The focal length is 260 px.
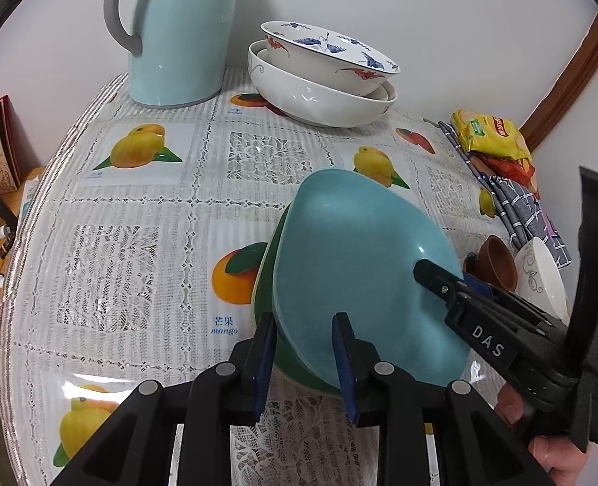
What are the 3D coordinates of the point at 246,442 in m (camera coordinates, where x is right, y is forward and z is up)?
(-0.031, 0.113, -0.113)

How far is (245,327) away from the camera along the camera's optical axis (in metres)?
0.150

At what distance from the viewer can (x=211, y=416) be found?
5.3cm

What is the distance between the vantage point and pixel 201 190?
0.630ft

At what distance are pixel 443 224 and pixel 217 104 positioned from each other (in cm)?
30.0

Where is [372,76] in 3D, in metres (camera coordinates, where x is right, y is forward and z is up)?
(0.076, 0.224, 0.177)

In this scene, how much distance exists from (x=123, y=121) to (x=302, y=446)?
0.333m

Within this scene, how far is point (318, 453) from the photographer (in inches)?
4.67

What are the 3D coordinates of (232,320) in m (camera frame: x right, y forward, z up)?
(-0.041, 0.150, -0.048)

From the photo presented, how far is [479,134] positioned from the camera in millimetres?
372

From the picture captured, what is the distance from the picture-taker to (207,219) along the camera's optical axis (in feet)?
0.593

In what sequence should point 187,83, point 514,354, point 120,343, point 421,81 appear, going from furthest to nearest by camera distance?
point 421,81 > point 187,83 > point 120,343 > point 514,354

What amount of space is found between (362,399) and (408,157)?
324 millimetres

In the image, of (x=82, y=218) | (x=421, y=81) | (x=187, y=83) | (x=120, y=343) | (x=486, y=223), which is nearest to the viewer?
(x=120, y=343)

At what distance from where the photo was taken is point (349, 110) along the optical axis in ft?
0.780

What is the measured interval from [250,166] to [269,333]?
0.164m

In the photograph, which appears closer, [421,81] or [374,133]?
[374,133]

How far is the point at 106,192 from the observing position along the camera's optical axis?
164 millimetres

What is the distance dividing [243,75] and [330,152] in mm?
208

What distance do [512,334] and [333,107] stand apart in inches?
9.55

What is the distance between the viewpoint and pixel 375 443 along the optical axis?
5.06 inches

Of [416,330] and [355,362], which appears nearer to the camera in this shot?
[355,362]

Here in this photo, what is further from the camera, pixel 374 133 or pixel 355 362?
pixel 374 133
